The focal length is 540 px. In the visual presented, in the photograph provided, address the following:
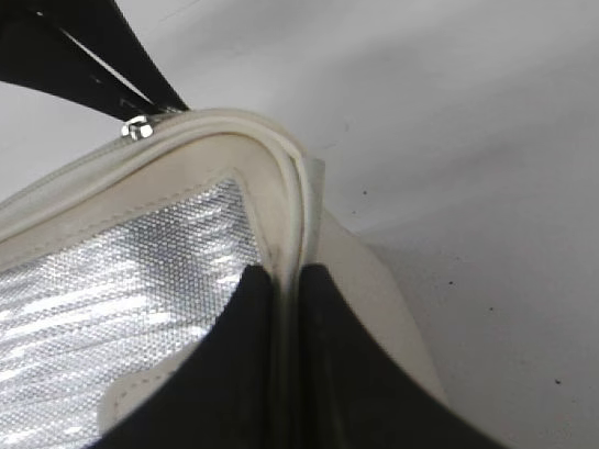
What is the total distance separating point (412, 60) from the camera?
294mm

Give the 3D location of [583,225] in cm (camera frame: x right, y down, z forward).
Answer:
(12.8, 0.0, 24.7)

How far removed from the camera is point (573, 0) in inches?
10.77

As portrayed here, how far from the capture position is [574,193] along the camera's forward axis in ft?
0.83

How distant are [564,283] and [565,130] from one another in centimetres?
7.4

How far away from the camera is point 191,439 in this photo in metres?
0.06

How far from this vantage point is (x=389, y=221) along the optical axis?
0.903 ft

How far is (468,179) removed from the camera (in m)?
0.27

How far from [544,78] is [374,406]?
247 mm

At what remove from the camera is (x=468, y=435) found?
6.4 centimetres

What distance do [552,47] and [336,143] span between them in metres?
0.12

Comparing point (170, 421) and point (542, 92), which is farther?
point (542, 92)

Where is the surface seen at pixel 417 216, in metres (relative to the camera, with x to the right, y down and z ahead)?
(0.059, -0.004, 0.271)

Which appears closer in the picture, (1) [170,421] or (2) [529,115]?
(1) [170,421]

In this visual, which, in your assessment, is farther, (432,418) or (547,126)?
(547,126)

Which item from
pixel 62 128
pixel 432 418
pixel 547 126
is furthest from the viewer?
pixel 62 128

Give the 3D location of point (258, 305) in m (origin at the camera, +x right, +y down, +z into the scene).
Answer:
(-0.007, 0.015, 0.099)

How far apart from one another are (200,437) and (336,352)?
0.03 meters

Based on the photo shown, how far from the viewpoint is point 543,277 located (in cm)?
24.7

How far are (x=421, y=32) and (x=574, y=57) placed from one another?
78mm

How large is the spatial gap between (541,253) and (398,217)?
67 millimetres

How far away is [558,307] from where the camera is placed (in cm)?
24.2

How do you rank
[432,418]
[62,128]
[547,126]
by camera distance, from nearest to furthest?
[432,418] < [547,126] < [62,128]
